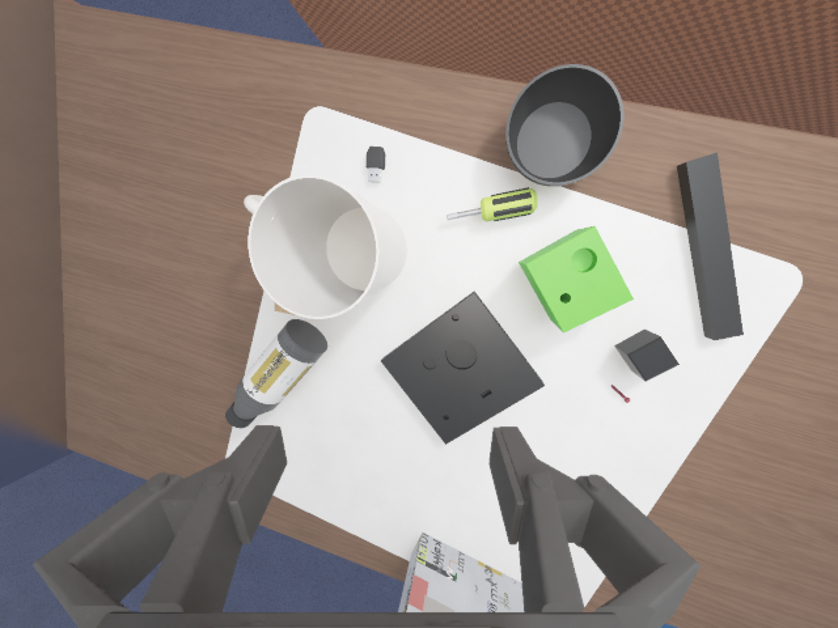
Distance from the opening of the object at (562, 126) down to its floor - 3.2 centimeters
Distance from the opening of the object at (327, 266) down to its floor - 10.3 centimeters
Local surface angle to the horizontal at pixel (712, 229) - 0 deg
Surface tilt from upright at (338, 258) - 90 deg
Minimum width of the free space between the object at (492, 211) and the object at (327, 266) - 4.4 centimeters
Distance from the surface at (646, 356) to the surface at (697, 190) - 13.7 centimeters
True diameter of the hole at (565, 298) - 0.8 centimeters
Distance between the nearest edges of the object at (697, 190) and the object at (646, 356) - 3.6 centimeters
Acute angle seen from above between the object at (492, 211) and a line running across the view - 10 deg
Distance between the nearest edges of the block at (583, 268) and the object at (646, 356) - 4.6 centimeters
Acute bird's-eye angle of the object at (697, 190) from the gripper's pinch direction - 73 deg
